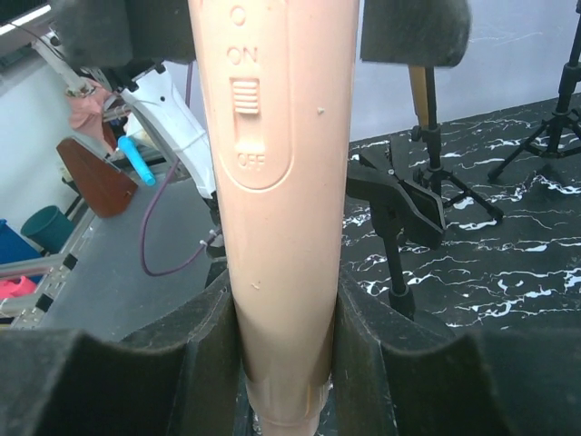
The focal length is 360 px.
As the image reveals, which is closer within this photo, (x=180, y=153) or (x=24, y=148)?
(x=180, y=153)

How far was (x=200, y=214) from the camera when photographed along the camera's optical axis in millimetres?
792

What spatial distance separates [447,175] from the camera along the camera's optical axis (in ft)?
1.72

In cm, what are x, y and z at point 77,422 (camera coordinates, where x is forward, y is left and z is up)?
(3.3, 2.0, -1.9)

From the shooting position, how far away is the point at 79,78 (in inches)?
49.91

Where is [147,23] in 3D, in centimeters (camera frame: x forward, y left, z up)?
(13.5, 5.5, 7.6)

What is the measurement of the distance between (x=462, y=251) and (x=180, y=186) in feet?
2.19

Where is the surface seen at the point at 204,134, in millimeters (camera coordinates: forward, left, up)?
(535, 130, 130)

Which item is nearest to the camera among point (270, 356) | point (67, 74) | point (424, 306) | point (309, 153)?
point (309, 153)

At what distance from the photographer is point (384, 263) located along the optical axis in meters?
0.55

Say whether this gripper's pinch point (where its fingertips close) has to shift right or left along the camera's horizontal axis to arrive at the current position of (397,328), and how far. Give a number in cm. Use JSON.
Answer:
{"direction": "right", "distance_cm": 2.5}

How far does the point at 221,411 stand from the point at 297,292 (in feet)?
0.11

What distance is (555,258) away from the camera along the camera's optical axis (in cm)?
46.8

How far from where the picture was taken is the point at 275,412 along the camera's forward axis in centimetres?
12.0

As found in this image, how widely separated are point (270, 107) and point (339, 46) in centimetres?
1.7

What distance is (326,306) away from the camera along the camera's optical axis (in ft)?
0.33

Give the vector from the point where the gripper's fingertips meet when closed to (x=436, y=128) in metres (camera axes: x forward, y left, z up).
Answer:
(0.320, -0.194, 0.143)

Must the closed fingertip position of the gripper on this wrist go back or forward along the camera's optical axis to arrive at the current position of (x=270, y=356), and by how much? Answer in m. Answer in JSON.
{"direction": "back", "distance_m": 0.045}

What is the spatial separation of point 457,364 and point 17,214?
8.555 ft

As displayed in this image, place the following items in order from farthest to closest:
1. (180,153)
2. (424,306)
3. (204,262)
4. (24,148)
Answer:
(24,148) → (204,262) → (180,153) → (424,306)

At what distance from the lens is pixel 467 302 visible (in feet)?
1.53

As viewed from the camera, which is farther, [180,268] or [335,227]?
[180,268]

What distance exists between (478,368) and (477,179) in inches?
25.44

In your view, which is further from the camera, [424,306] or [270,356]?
[424,306]

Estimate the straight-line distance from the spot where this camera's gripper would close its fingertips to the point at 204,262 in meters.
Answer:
0.56

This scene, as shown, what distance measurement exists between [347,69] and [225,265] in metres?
0.61

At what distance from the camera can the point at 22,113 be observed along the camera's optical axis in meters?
2.20
